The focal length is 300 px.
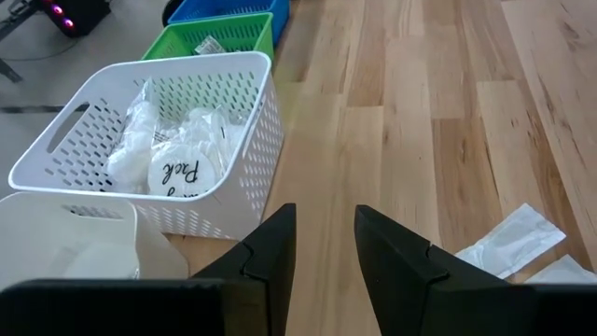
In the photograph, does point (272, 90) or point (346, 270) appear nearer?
point (346, 270)

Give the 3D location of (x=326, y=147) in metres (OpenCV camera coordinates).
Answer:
(0.026, -0.022, 0.291)

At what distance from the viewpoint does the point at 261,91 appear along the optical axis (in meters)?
0.23

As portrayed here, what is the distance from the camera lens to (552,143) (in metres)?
0.24

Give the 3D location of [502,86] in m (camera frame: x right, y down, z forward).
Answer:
(0.195, -0.081, 0.288)

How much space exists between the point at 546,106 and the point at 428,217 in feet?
0.51

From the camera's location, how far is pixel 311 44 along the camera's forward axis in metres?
0.40

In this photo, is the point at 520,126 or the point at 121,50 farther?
the point at 121,50

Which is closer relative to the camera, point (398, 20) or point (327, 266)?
point (327, 266)

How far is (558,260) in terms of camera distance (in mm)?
190

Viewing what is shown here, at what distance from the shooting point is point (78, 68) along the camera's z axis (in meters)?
2.50

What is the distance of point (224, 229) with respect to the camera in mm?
229

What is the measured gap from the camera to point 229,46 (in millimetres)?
397

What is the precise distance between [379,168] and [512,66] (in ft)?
0.59

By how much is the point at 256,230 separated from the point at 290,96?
283mm

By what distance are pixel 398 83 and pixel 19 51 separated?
3995 mm

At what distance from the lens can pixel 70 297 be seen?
0.04 metres

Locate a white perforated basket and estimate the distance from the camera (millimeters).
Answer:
[244, 79], 278 millimeters
